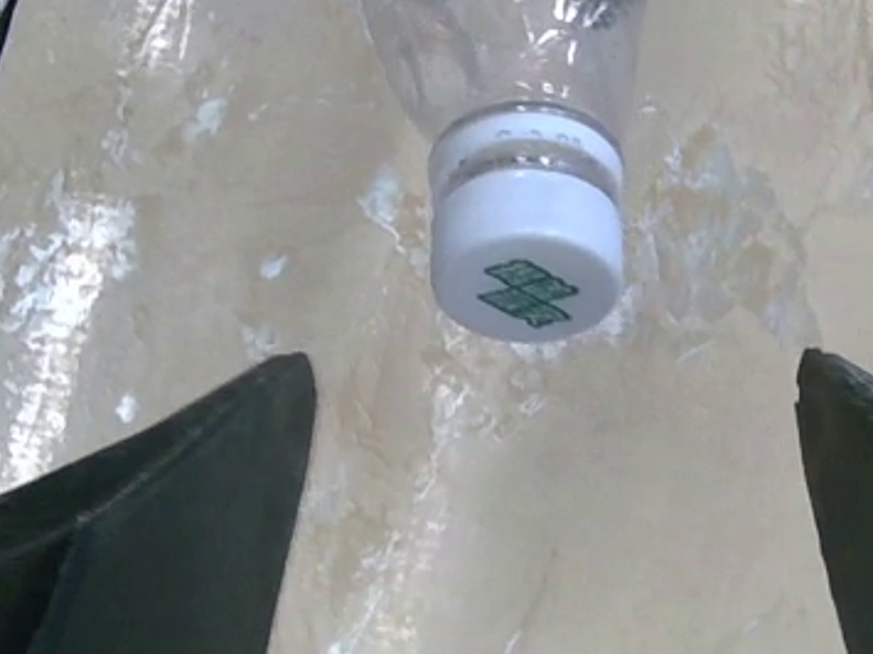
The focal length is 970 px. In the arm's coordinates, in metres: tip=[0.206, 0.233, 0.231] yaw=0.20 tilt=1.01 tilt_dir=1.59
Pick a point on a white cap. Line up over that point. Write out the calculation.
White cap: at (529, 239)
Where the gripper would land: (393, 371)
Error right in the image ≈ -0.006 m (measured parallel to the ground, though from here the point appears right of the landing spot)
Error up in the image ≈ 0.020 m
Image right, in the arm's axes = (cos(yaw), sin(yaw)) = (cos(0.20), sin(0.20)) = (0.980, 0.199)
Image up, in the arm's axes = (-sin(yaw), cos(yaw)) = (-0.199, 0.980)
Move = error right × image right + error up × image up = -0.006 × (0.980, 0.199) + 0.020 × (-0.199, 0.980) = (-0.010, 0.018) m
Target = tip + move = (0.206, 0.233) + (-0.010, 0.018) = (0.196, 0.251) m
Length of the move = √((-0.010)² + 0.018²) = 0.021 m
Lined up already (within 0.02 m)? 0.021 ≥ 0.02, so no
